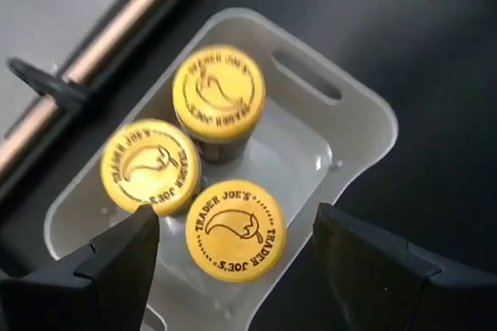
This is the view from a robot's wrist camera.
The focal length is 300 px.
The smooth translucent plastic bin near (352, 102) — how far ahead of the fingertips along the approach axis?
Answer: Something like 0.104 m.
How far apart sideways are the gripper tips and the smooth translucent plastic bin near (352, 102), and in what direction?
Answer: From here, 0.086 m to the right.
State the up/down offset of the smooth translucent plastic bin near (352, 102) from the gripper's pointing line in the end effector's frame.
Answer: Go 0.030 m up.
